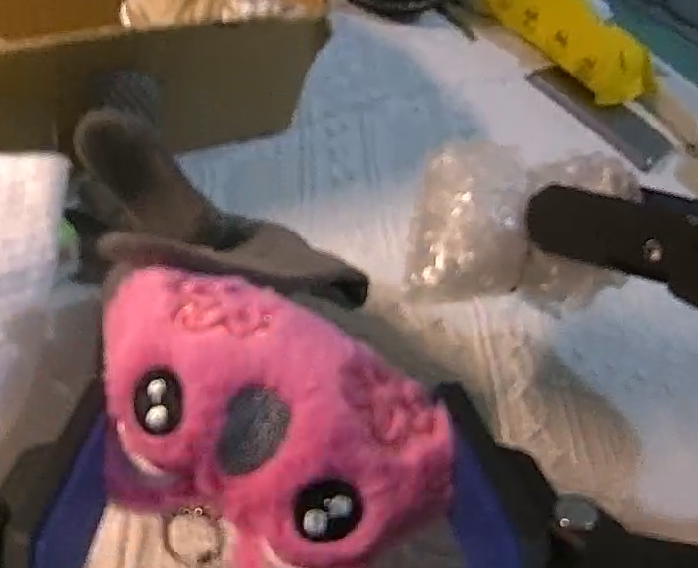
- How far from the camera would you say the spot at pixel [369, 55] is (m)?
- The camera is separated from the spot at pixel [369, 55] by 0.340 m.
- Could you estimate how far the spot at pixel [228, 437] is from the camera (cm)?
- In this image, the depth of the spot at pixel [228, 437] is roughly 9.7 cm.
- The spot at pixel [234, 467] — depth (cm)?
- The z-distance from the camera to the spot at pixel [234, 467] is 9.7 cm.
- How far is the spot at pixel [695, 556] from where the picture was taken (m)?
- The spot at pixel [695, 556] sits 0.072 m from the camera.
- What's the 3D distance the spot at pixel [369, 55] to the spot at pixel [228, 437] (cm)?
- From the spot at pixel [369, 55] to the spot at pixel [228, 437] it is 29.4 cm.
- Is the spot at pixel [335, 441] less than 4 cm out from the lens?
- no
